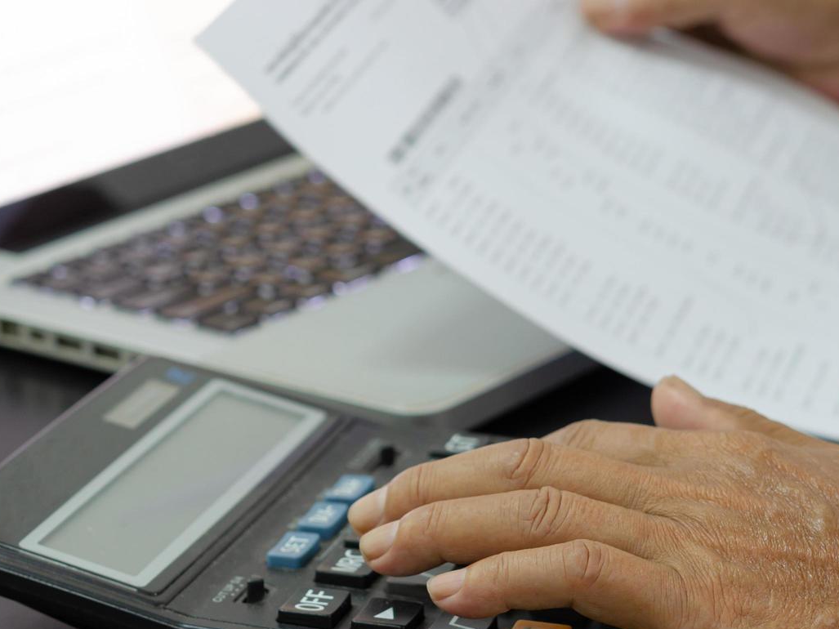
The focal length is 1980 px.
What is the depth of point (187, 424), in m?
0.536
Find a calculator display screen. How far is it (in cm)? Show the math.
Pixel: (173, 484)
Opposite edges: (55, 559), (299, 404)
Span in the image = √((299 − 55)² + (559 − 404)²) = 289 px
Real span ≈ 7.5 cm
Depth = focal length × real span ÷ span in the image = 1980 × 7.5 ÷ 289 = 51.4 cm
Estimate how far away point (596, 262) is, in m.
0.586
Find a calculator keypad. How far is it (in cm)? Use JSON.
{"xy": [415, 604], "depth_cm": 45.3}
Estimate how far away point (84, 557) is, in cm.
47.5
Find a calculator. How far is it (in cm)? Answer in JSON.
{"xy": [261, 551], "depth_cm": 48.5}
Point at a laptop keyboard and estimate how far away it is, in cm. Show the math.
Pixel: (238, 259)
Opposite edges: (17, 281), (399, 234)
Span in the image = √((399 − 17)² + (281 − 234)²) = 385 px
Real span ≈ 13.2 cm
Depth = focal length × real span ÷ span in the image = 1980 × 13.2 ÷ 385 = 67.9 cm
